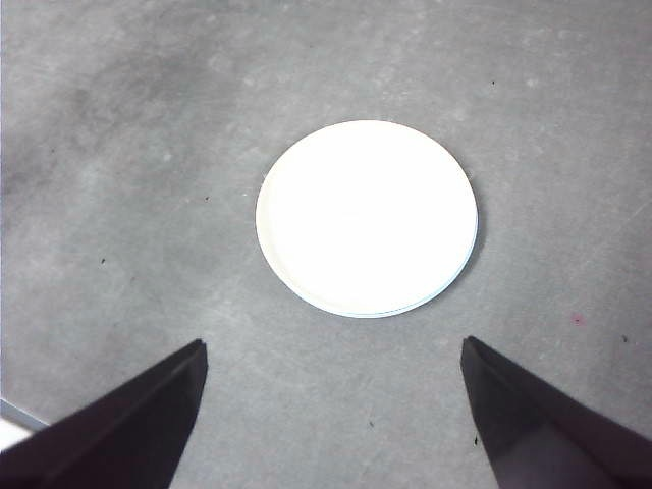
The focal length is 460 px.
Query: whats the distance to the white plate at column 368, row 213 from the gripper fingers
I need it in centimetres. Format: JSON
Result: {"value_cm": 34.0}
